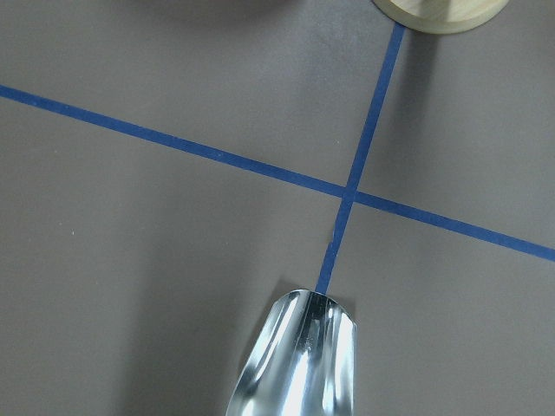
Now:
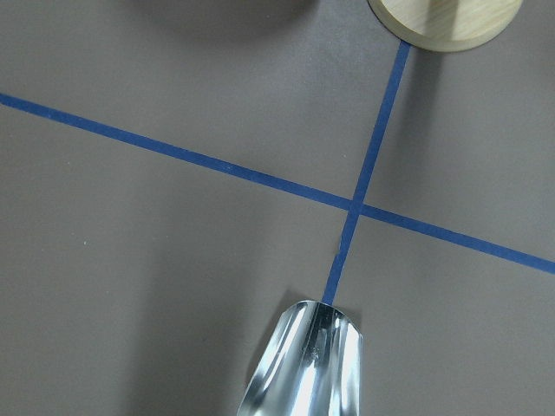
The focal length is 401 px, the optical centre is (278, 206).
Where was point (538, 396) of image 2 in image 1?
[536, 385]
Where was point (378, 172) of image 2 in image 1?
[372, 159]
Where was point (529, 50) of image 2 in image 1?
[527, 32]
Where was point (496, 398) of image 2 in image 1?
[493, 387]
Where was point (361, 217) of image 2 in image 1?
[354, 204]
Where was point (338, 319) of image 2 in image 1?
[332, 308]
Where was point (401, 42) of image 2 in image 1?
[396, 24]
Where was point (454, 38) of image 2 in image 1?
[450, 19]
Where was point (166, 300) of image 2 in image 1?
[157, 290]
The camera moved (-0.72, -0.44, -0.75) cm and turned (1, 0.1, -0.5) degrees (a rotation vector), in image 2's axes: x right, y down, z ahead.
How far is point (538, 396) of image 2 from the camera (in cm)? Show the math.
Same point in image 1: (536, 385)
Lens distortion: small
Corrected for the turn = (536, 385) rotated by (-1, -0.1, 0.5) degrees = (535, 396)
Parallax in x = 535 - 538 = -3 px, too small to triangulate
Depth by eye ~ 34.6 cm
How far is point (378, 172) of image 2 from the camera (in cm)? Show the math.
Same point in image 1: (372, 159)
Lens distortion: small
Corrected for the turn = (372, 159) rotated by (-1, -0.1, 0.5) degrees = (371, 167)
Parallax in x = 371 - 378 = -7 px, too small to triangulate
Depth by eye ~ 35.8 cm
